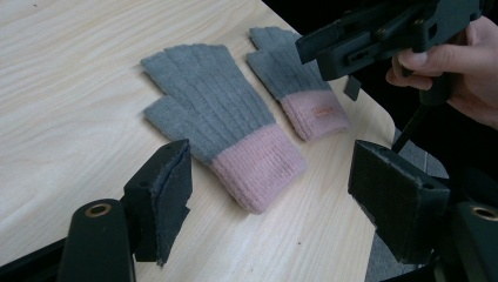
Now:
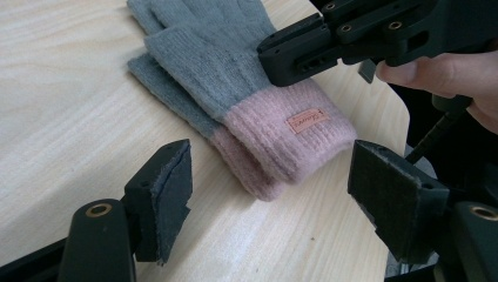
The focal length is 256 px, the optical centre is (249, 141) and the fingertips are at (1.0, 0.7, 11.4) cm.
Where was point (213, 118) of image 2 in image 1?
[210, 151]
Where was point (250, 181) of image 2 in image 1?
[243, 199]
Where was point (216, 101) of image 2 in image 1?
[212, 143]
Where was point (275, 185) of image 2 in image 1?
[262, 201]
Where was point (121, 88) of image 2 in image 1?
[139, 132]
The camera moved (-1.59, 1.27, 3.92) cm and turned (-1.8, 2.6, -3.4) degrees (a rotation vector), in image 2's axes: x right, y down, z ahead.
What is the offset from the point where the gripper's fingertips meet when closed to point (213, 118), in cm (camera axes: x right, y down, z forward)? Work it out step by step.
Match in image 1: (210, 151)
Lens distortion: small
Without the rotation = (210, 151) rotated by (1.8, -2.6, 3.4) degrees = (198, 140)
Disparity in y = 140 − 118 = 22 px
Pixels from centre = 140 − 141 = -1 px
Depth = (focal length × move down − pixels from centre × move ahead) / disparity = (256 × 1.27 − (-1) × 3.92) / 22 = (325.12 − (-3.92)) / 22 = 329.04 / 22 = 15.0 cm
Right of the camera = (x − centre x) × depth / focal length = (213 − 249) × 15.0 / 256 = -2.1 cm
Down from the camera = (y − centre y) × depth / focal length = (118 − 141) × 15.0 / 256 = -1.3 cm
From the fingertips = (right, down, depth) − fingertips = (-2.1, -1.3, 15.0) − (1.0, 0.7, 11.4) = (-3.1, -2.0, 3.6) cm
Is that point where the fingertips would close? no
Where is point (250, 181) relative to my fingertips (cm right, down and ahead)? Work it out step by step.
Match in image 1: (243, 199)
Lens distortion: small
Without the rotation = (243, 199) rotated by (1.8, -2.6, 3.4) degrees = (228, 190)
Disparity in x = 228 − 250 = -22 px
Pixels from centre = 228 − 249 = -21 px
Depth = (focal length × move right − pixels from centre × move ahead) / disparity = (256 × (-1.59) − (-21) × 3.92) / (-22) = (-407.04 − (-82.32)) / (-22) = -324.72 / (-22) = 14.8 cm
Right of the camera = (x − centre x) × depth / focal length = (250 − 249) × 14.8 / 256 = 0.1 cm
Down from the camera = (y − centre y) × depth / focal length = (181 − 141) × 14.8 / 256 = 2.3 cm
From the fingertips = (right, down, depth) − fingertips = (0.1, 2.3, 14.8) − (1.0, 0.7, 11.4) = (-0.9, 1.6, 3.4) cm
Is that point where the fingertips would close? no
